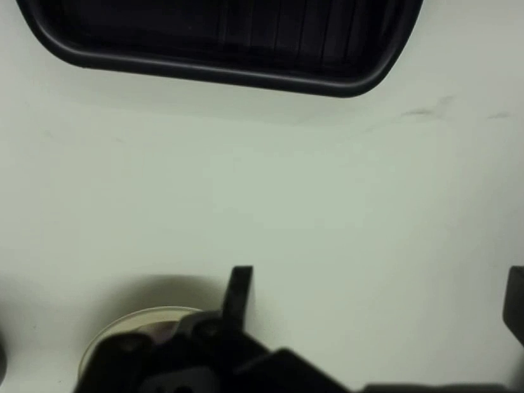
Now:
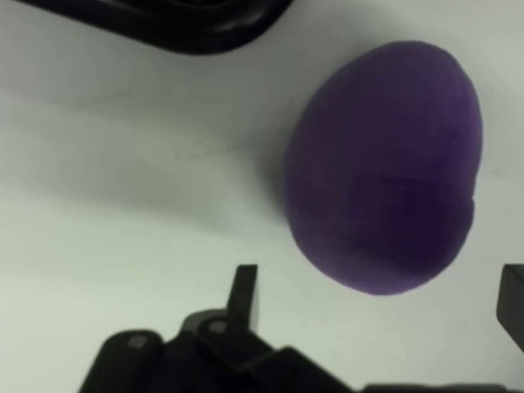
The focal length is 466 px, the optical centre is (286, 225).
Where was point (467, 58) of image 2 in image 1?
[499, 58]
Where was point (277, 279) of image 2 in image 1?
[396, 195]
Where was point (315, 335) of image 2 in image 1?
[420, 225]
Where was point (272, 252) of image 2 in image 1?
[392, 180]
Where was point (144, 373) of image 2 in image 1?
on the gripper
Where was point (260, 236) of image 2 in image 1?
[385, 173]
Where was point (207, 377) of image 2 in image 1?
on the gripper
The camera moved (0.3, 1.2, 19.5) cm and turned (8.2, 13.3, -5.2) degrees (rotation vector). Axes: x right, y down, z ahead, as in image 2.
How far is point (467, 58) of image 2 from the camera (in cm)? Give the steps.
Same point in image 1: (499, 58)
Lens distortion: small
With the camera's turn undone = (499, 58) rotated by (-8.2, -13.3, 5.2) degrees = (383, 152)
Shift in y = 152 - 58 = 94 px
Pixels from centre = 152 - 225 = -73 px
Depth = (focal length · move down - pixels from centre · move ahead) / shift = (466 · 1.2 - (-73) · 19.5) / 94 = (559.2 - (-1423.5)) / 94 = 1982.7 / 94 = 21.1 cm
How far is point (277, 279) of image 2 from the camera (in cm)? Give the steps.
Same point in image 1: (396, 195)
Lens distortion: small
With the camera's turn undone = (396, 195) rotated by (-8.2, -13.3, 5.2) degrees = (285, 267)
Shift in y = 267 - 279 = -12 px
Pixels from centre = 267 - 225 = 42 px
Depth = (focal length · move down - pixels from centre · move ahead) / shift = (466 · 1.2 - 42 · 19.5) / (-12) = (559.2 - 819) / (-12) = -259.8 / (-12) = 21.7 cm
